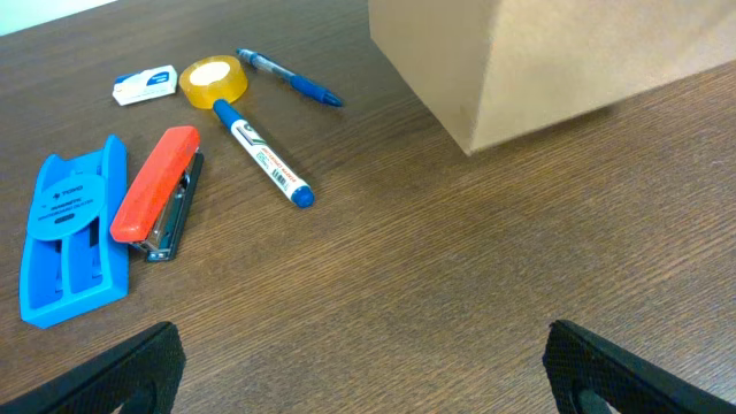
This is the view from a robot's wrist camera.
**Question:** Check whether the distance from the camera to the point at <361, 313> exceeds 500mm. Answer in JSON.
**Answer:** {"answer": false}

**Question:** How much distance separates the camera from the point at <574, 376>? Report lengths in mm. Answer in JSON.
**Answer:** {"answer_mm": 83}

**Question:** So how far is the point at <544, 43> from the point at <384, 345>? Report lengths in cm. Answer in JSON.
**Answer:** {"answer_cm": 16.3}

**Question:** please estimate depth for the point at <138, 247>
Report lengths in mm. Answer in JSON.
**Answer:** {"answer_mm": 233}

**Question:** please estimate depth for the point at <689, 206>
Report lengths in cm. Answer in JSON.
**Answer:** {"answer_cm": 22.6}

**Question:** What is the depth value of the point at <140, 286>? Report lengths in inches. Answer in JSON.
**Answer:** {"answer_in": 9.3}

